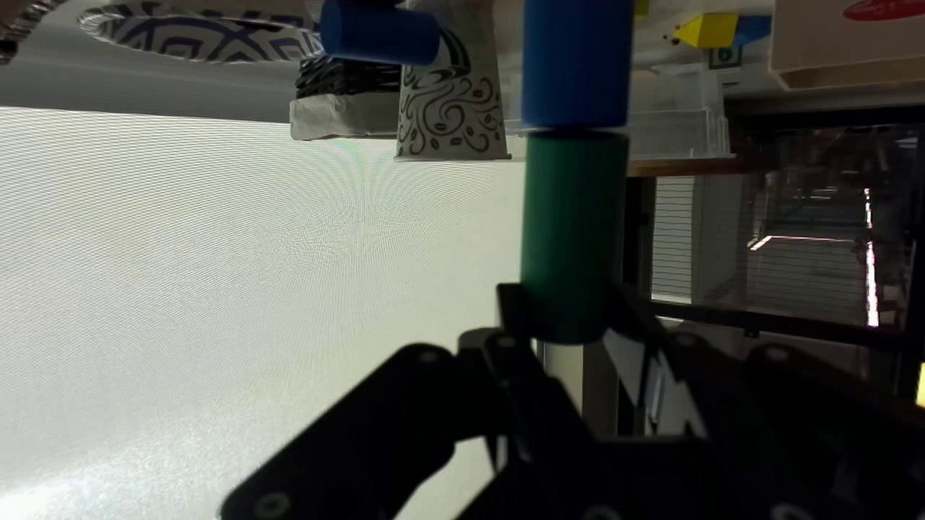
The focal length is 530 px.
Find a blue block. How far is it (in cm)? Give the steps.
Location: (579, 29)
Opposite edges: (523, 62), (630, 65)
Size in the image = √((630 - 523)² + (65 - 62)²) = 107 px
Physical size ≈ 2.8 cm
Depth = focal length · physical size / size in the image = 530 · 2.8 / 107 = 13.9 cm
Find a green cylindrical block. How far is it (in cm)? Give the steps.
Location: (576, 159)
Opposite edges: (566, 343), (578, 131)
Size in the image = √((578 - 566)² + (343 - 131)²) = 212 px
Physical size ≈ 5.9 cm
Depth = focal length · physical size / size in the image = 530 · 5.9 / 212 = 14.8 cm
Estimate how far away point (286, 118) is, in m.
0.703
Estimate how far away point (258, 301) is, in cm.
70.7
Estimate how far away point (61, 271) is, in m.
0.540
